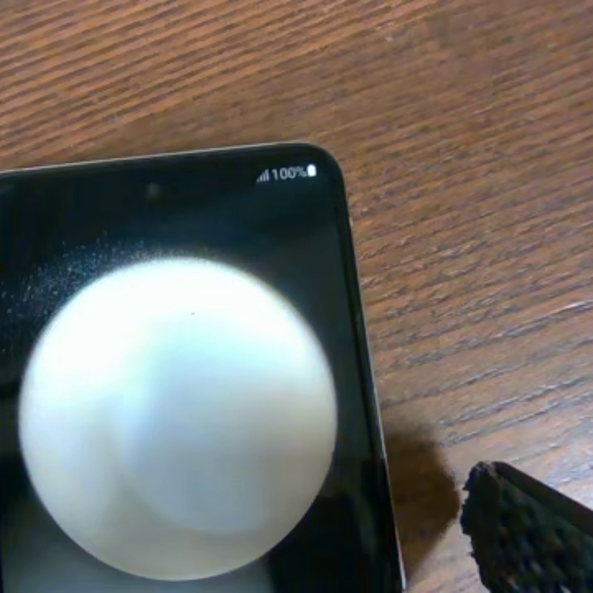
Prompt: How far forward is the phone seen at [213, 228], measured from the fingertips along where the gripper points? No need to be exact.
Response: Looks like 3 centimetres.

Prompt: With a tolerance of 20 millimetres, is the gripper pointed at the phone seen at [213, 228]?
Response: No

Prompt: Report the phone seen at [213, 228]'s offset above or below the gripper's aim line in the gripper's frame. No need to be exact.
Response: Move 4 centimetres up.

